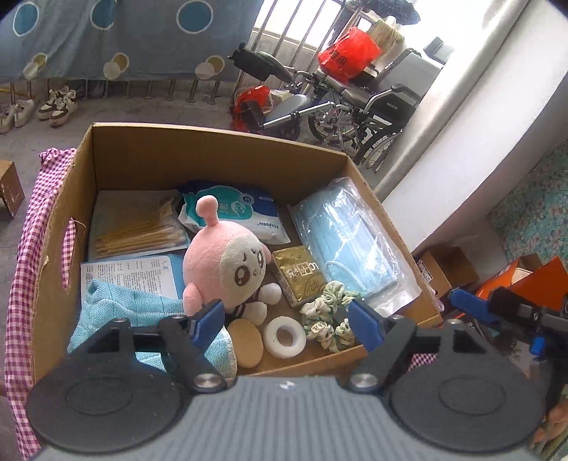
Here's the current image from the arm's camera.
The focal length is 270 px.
Prompt: Calculate the distance from the green-white scrunchie at 328,316 to the cardboard box at 220,160. Answer in centimeters.
Response: 24.4

Prompt: the camera and the tan round puff at 246,342 less than 39 centimetres apart?
Response: yes

Prompt: Judging from the image, how far is the red bag at 346,53 from the gold packet at 300,275, in centimeters?
Response: 128.6

Prompt: Please determine whether the red bag at 346,53 is closer to the camera than the pink plush toy at 227,262.
Response: no

Prompt: The teal cloth at 117,309 and the green-white scrunchie at 328,316: how much farther off is the second one, in centimeters?
Response: 10.8

Prompt: Please compare the face-mask pack at 351,245 and point 209,256 and say which is nearer to the camera.
Response: point 209,256

